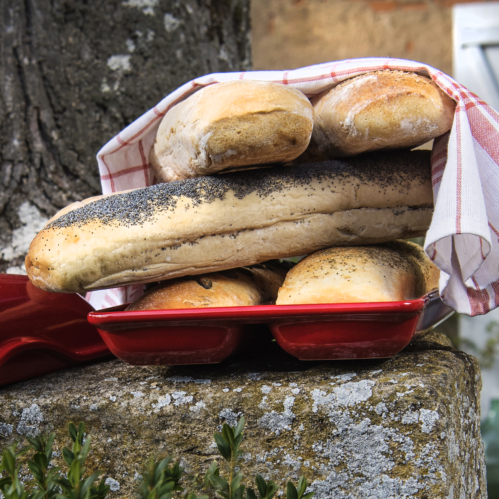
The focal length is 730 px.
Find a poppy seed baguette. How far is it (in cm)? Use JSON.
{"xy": [232, 222], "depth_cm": 52.5}
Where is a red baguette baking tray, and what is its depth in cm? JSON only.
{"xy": [283, 322], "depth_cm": 47.3}
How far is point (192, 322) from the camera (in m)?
0.474
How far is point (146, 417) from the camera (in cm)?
47.8
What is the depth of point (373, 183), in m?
0.561
